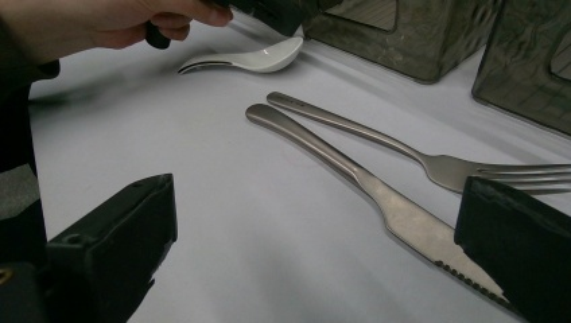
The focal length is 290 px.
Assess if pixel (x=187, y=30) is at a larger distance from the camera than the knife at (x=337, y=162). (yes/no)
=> yes
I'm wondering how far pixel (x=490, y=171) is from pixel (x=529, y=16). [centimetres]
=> Estimated: 8 centimetres.
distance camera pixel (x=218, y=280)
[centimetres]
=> I'd estimate 15 centimetres.
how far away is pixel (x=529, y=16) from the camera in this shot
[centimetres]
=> The depth is 15 centimetres.
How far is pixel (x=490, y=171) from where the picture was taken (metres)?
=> It's roughly 0.15 metres from the lens.
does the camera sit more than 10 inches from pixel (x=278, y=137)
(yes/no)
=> no
